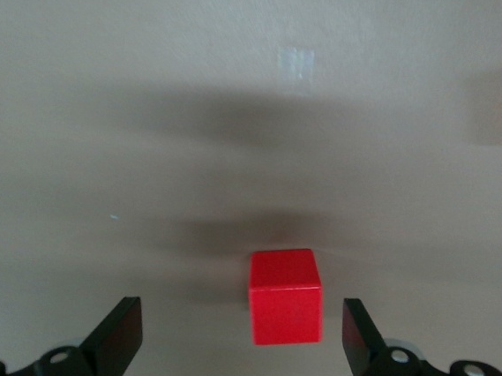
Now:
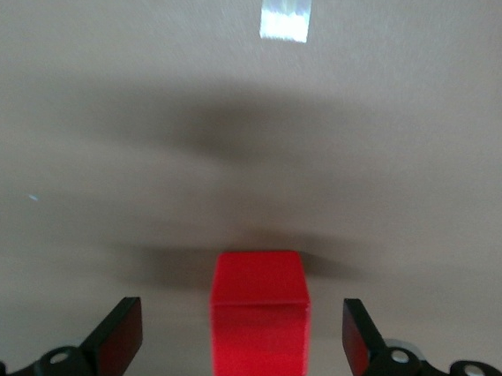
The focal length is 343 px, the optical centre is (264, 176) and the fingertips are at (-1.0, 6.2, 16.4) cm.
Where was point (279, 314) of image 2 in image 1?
[299, 296]
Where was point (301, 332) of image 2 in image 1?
[316, 309]
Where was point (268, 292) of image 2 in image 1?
[290, 279]
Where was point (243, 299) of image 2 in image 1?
[272, 285]
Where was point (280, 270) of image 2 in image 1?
[298, 262]
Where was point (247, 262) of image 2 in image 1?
[272, 257]
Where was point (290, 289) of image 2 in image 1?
[307, 278]
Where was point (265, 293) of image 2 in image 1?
[287, 280]
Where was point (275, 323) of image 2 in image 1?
[297, 303]
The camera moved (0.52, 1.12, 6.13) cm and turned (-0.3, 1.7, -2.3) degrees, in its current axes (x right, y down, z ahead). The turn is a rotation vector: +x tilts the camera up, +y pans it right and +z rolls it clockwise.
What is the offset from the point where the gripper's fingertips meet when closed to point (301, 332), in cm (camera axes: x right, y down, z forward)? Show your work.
In image 1: (316, 309)
Lens distortion: small
Corrected for the turn = (316, 309) rotated by (0.3, -1.7, 2.3) degrees = (300, 308)
Parallax in y = 308 - 332 = -24 px
Pixels from centre = 308 - 176 = 132 px
Depth = (focal length * move down - pixels from centre * move ahead) / parallax = (343 * 1.12 - 132 * 6.13) / (-24) = (384.16 - 809.16) / (-24) = -425 / (-24) = 17.7 cm
Right of the camera = (x - centre x) * depth / focal length = (301 - 264) * 17.7 / 343 = 1.9 cm
Down from the camera = (y - centre y) * depth / focal length = (332 - 176) * 17.7 / 343 = 8.1 cm
From the fingertips = (right, down, depth) - fingertips = (1.9, 8.1, 17.7) - (-1.0, 6.2, 16.4) = (2.9, 1.9, 1.3) cm
Between the fingers? no
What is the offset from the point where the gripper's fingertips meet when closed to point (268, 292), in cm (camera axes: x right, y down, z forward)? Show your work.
In image 1: (290, 279)
Lens distortion: small, but the shift is too small to rely on once the turn is undone
Estimated depth ≈ 16.9 cm
Right of the camera = (x - centre x) * depth / focal length = (268 - 264) * 16.9 / 343 = 0.2 cm
Down from the camera = (y - centre y) * depth / focal length = (292 - 176) * 16.9 / 343 = 5.7 cm
From the fingertips = (right, down, depth) - fingertips = (0.2, 5.7, 16.9) - (-1.0, 6.2, 16.4) = (1.2, -0.5, 0.5) cm
Between the fingers? maybe
